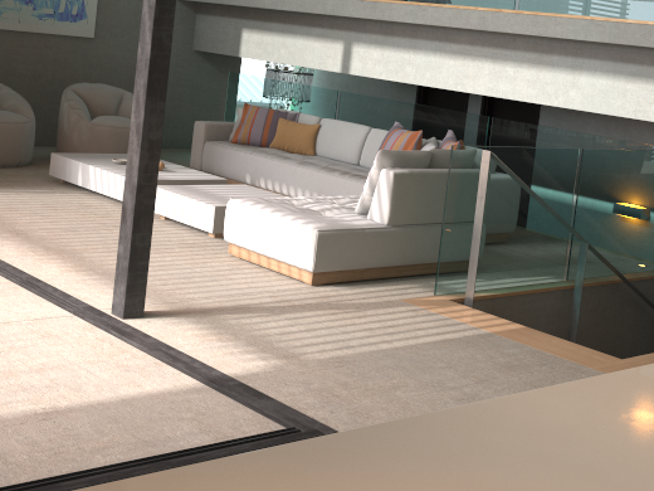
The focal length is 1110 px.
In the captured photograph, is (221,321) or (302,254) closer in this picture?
(221,321)

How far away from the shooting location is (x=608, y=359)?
612cm

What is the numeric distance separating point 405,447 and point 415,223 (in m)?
5.60

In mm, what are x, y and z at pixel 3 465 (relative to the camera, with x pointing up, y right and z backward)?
(-750, -1117, -4142)

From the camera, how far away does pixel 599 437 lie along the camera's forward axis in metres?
2.15

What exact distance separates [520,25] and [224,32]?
475cm

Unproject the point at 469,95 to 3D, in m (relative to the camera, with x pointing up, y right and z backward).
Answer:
(1.66, 1.58, -12.18)

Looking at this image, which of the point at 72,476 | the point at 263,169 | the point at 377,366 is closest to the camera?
the point at 72,476

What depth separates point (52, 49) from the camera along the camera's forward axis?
40.3ft

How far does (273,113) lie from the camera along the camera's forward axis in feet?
36.4

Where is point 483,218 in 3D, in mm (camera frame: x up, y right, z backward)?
(176, 1041, -7386)

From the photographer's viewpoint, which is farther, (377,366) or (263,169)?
(263,169)

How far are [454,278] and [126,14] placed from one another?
22.5 feet

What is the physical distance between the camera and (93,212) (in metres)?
8.94

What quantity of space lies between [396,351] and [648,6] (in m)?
4.02

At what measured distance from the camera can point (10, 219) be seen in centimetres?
832

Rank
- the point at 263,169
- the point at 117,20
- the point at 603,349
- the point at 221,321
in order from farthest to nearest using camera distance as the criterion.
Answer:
1. the point at 117,20
2. the point at 263,169
3. the point at 603,349
4. the point at 221,321

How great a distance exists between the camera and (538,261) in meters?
7.86

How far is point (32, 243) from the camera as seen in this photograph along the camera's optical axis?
25.0 feet

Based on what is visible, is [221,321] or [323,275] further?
[323,275]

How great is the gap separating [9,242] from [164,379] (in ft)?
9.21

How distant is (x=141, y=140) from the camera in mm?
5842

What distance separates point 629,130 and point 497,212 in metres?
3.71
